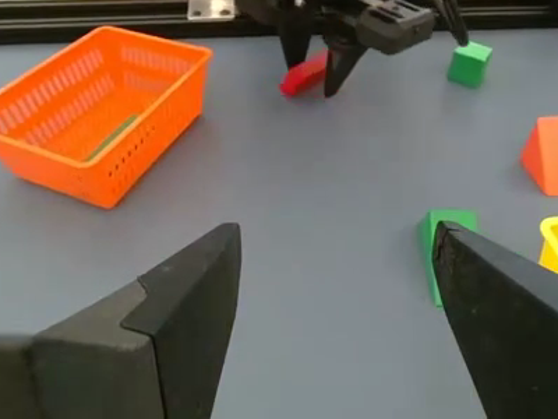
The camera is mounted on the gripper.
**For the green block near (469, 63) to be kept by the crop, which half of the frame should be trimmed off, left or right?**
left

**If the green block near (469, 63) gets towed away from the middle of the image, which side goes last, right or left?**
left

**If your backpack had only a little room left, which would be easier to squeeze in: the green block near (469, 63) or the orange basket near (88, 118)?**
the green block

**Would the red block near (550, 148) appear on the right or left if this photo were shown mirrored?**
left

